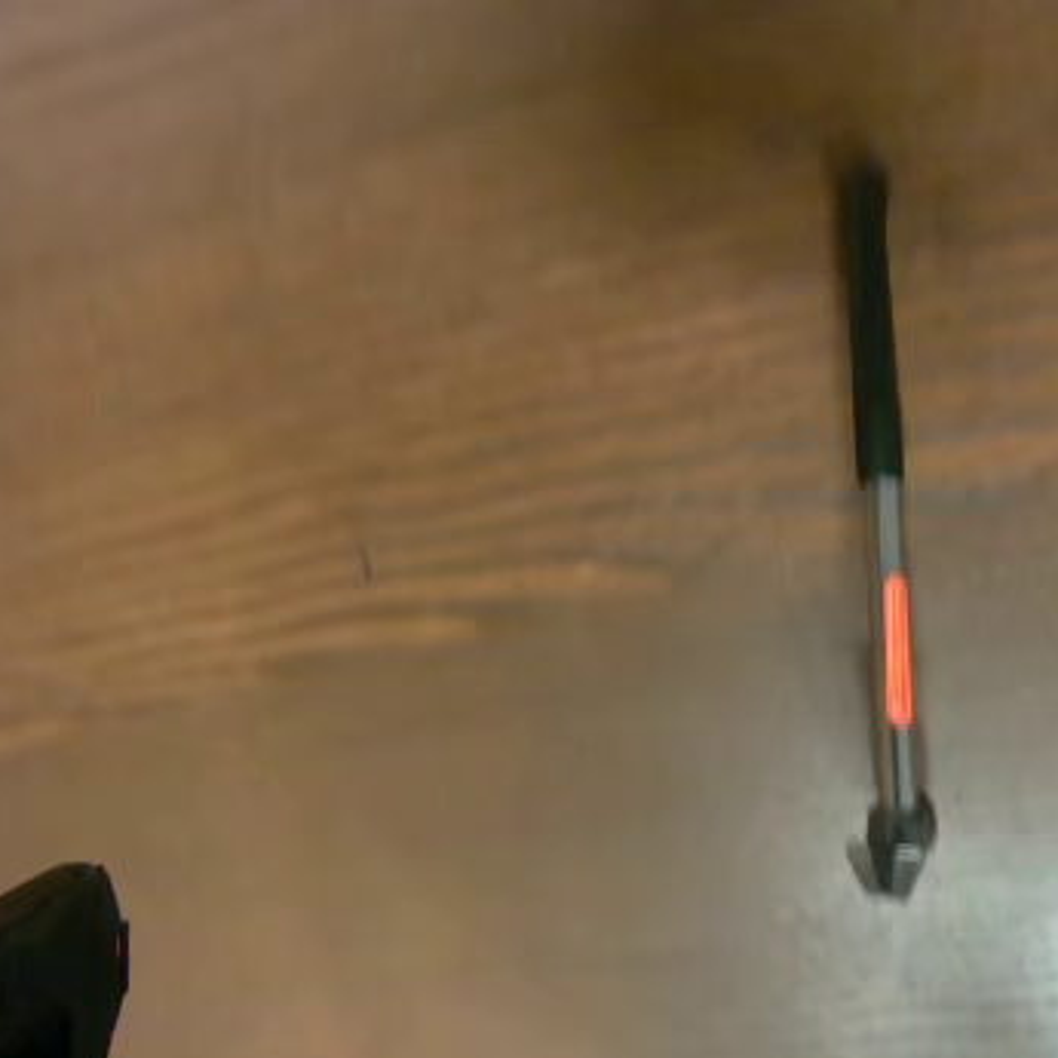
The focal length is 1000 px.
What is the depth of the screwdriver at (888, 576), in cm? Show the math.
True size ≈ 19.8 cm
Edges: (880, 169), (895, 896)
Size in pixels = √((895 − 880)² + (896 − 169)²) = 727 px
Distance from the camera = focal length × true size / size in pixels = 1000 × 19.8 / 727 = 27.2 cm
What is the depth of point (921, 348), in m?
0.265
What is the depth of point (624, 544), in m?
0.288
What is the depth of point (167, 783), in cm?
33.2
